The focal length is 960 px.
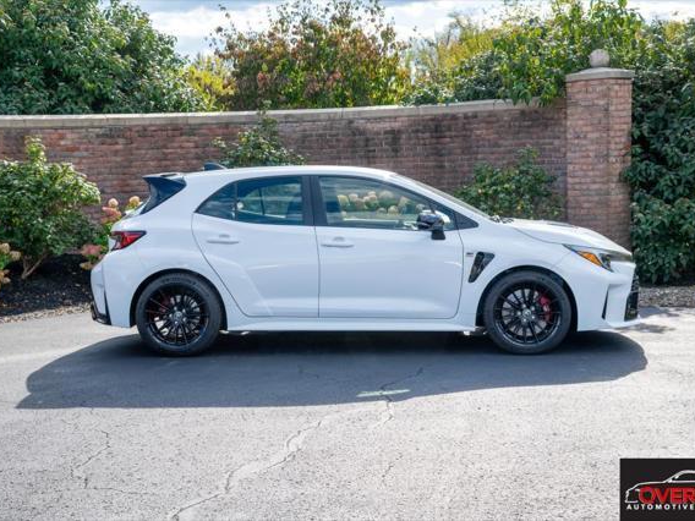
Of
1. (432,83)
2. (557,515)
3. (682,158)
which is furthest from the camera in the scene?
(432,83)

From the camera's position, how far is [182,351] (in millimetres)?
8599

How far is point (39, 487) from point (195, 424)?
1312 mm

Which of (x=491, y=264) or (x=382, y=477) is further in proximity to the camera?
(x=491, y=264)

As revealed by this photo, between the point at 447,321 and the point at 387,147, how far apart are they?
21.3 feet

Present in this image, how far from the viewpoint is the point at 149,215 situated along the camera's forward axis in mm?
8719

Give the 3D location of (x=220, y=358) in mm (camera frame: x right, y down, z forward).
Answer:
(-1132, 880, 8628)

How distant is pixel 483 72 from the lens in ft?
48.7

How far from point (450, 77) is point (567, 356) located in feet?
26.2

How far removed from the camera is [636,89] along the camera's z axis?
42.9ft

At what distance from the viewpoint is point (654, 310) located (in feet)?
35.4

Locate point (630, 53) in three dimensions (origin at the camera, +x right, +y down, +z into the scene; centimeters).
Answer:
(390, -286, 1325)

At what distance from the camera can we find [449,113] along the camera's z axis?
14229mm

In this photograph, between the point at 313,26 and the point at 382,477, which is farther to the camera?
the point at 313,26

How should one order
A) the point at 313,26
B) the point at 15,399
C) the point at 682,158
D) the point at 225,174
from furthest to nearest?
the point at 313,26 → the point at 682,158 → the point at 225,174 → the point at 15,399

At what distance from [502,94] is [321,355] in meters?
6.38

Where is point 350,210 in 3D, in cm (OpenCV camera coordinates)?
(3, -44, 859)

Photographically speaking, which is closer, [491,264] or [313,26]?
[491,264]

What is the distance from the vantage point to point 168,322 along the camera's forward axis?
862 centimetres

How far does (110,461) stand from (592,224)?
851 cm

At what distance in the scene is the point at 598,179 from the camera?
12.7 metres

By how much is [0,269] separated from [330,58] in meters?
9.42

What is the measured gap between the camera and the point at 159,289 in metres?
8.55
